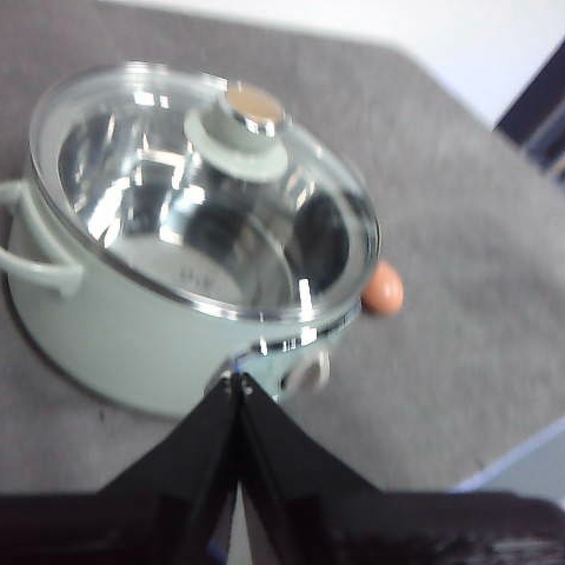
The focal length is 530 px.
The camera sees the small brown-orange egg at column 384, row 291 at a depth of 528mm.
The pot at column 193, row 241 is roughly 208mm across.
